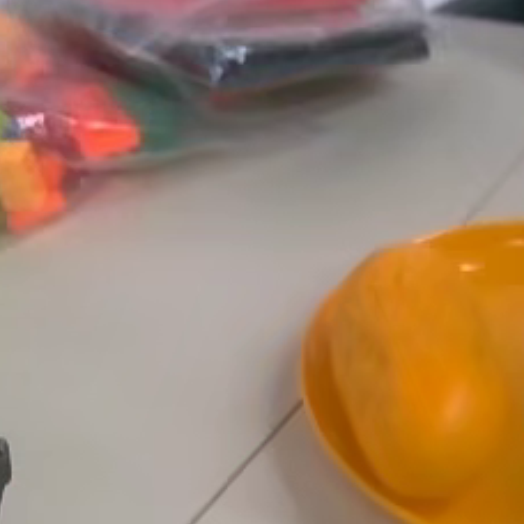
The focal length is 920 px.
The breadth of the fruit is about 5.1 cm.
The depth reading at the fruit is 28.5 cm.
